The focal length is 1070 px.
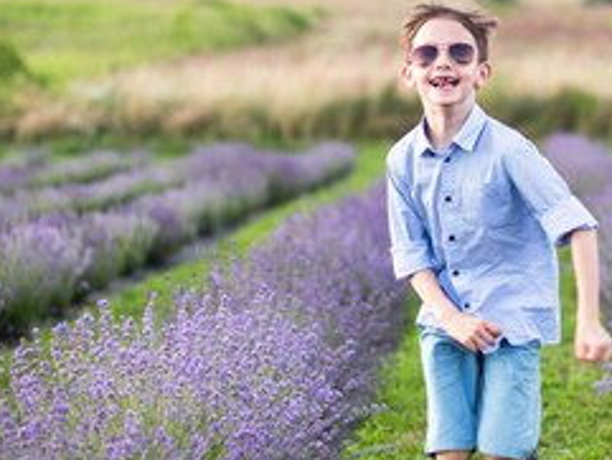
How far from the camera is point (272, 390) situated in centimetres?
323

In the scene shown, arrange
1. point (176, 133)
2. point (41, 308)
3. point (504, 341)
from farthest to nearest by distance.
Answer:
point (176, 133) > point (41, 308) > point (504, 341)

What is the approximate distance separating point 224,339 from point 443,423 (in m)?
0.82

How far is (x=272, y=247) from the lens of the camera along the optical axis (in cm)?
577

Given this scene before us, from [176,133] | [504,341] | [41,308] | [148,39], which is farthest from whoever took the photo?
[148,39]

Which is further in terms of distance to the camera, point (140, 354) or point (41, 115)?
point (41, 115)

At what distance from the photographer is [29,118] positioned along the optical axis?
56.7 ft

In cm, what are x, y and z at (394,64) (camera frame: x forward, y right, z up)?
(1955, 163, 304)

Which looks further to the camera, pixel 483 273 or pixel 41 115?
pixel 41 115

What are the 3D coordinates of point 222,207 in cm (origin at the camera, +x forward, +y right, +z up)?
(1007, -75, 22)

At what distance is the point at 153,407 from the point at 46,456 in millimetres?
331

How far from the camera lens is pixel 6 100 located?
1801 cm

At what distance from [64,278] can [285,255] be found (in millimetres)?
1933

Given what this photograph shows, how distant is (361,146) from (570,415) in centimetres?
1301

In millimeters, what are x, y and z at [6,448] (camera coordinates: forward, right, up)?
(2652, -670, -490)

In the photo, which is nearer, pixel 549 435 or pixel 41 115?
pixel 549 435

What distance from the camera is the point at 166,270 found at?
8301mm

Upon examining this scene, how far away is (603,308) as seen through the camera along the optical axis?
19.9 ft

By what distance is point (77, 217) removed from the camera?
9.14 m

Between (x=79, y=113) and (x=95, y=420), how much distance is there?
1530cm

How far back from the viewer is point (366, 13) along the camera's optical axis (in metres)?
36.1

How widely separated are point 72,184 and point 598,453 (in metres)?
8.56

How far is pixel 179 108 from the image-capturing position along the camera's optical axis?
58.2 ft
